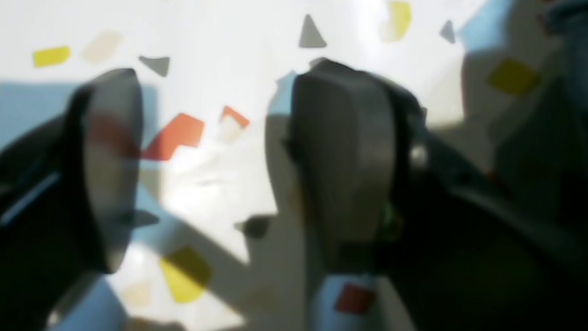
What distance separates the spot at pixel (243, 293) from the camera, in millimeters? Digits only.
133

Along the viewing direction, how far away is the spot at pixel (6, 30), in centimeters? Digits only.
12.5

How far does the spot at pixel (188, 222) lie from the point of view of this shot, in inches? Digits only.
5.2

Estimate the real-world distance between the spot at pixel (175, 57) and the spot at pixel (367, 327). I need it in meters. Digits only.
0.092

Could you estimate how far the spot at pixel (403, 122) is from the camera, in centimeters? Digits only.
8.4

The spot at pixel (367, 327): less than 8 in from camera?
Yes.

